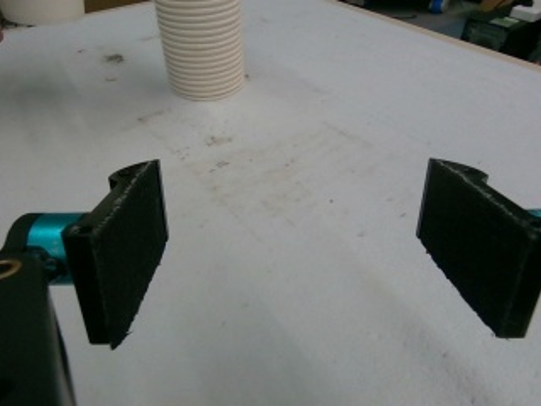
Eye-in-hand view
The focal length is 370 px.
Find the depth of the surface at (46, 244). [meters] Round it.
about 0.08 m
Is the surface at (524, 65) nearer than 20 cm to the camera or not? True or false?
false
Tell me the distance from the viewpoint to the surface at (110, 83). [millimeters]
about 361 mm
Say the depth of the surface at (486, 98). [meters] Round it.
about 0.34 m
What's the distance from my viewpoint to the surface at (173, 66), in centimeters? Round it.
about 32 cm
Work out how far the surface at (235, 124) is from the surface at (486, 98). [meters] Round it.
about 0.23 m
